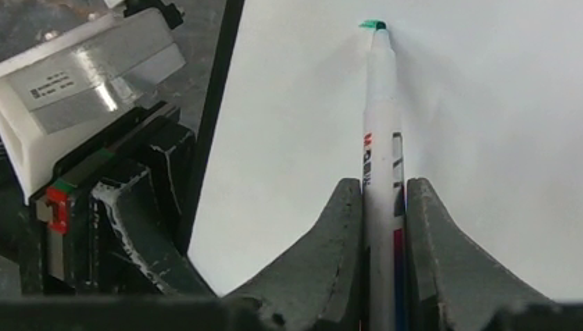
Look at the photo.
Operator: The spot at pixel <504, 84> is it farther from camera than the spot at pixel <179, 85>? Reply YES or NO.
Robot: NO
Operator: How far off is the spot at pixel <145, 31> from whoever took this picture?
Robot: 211 millimetres
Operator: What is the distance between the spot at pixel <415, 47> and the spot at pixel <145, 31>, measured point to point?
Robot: 94 millimetres
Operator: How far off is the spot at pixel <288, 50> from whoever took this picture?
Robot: 193 millimetres
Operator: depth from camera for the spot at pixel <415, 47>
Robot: 173 millimetres
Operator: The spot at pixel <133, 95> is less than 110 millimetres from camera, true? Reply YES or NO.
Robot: NO
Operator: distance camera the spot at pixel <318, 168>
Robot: 213 millimetres
